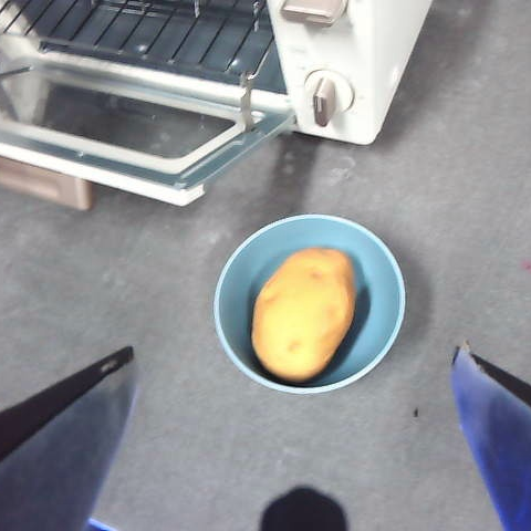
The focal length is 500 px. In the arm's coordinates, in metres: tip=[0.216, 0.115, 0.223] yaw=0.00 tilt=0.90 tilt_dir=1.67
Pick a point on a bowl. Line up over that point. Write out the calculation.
Bowl: pixel (382, 277)
Going straight down, the gripper lands at: (330, 472)
Gap right in the image ≈ 0.040 m
Gap up in the image ≈ 0.115 m
Image right, in the arm's axes = (cos(yaw), sin(yaw)) = (cos(0.00), sin(0.00)) = (1.000, 0.000)
Image up, in the arm's axes = (-sin(yaw), cos(yaw)) = (0.000, 1.000)
Move = gap right × image right + gap up × image up = 0.040 × (1.000, 0.000) + 0.115 × (0.000, 1.000) = (0.040, 0.115) m
New position = tip + move = (0.216, 0.115) + (0.040, 0.115) = (0.256, 0.230) m
Distance to move = √(0.040² + 0.115²) = 0.122 m
Lined up before the move (within 0.02 m)? 0.122 ≥ 0.02, so no
